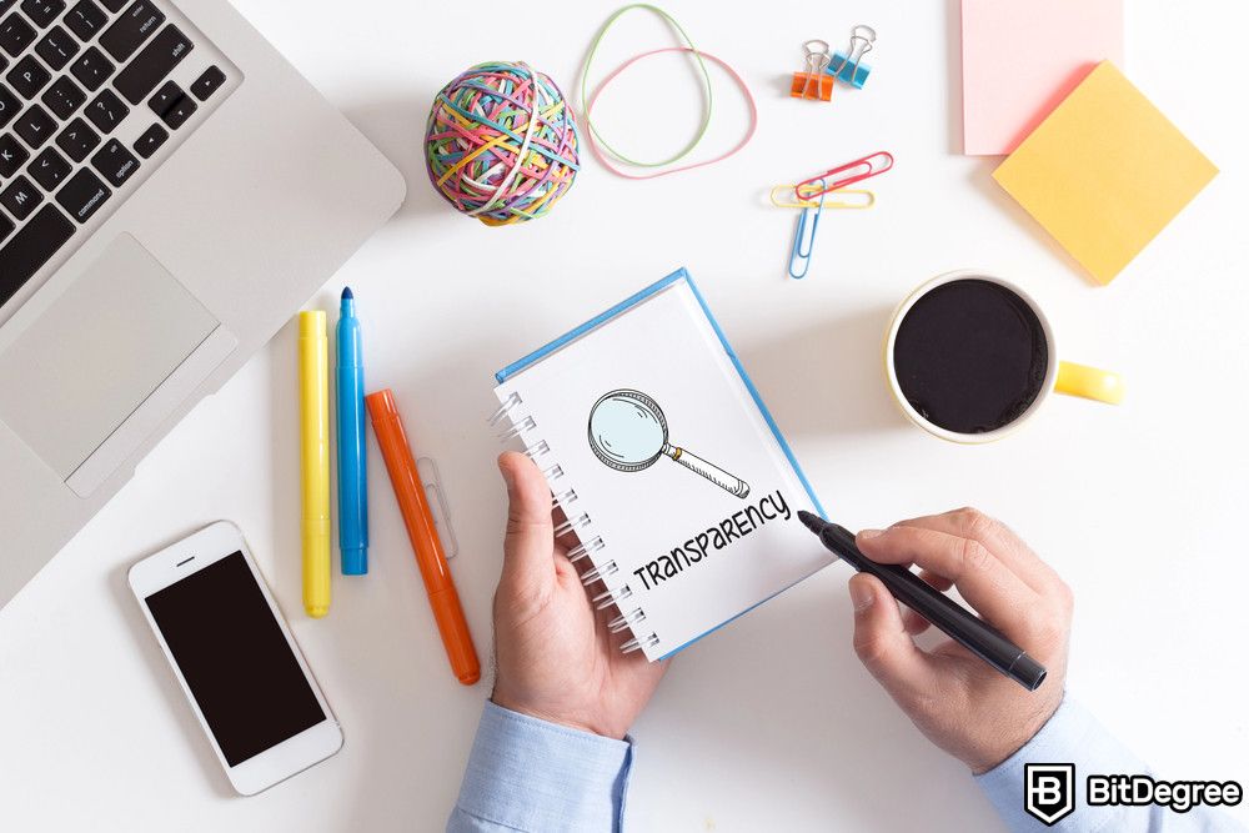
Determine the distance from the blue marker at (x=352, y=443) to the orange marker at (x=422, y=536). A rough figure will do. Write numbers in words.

fifty-six millimetres

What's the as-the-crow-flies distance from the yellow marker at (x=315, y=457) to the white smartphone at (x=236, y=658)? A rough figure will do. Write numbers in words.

one hundred seven millimetres

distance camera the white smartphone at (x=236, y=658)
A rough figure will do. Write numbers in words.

six hundred forty-four millimetres

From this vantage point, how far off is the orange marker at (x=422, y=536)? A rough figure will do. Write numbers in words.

six hundred thirty-three millimetres

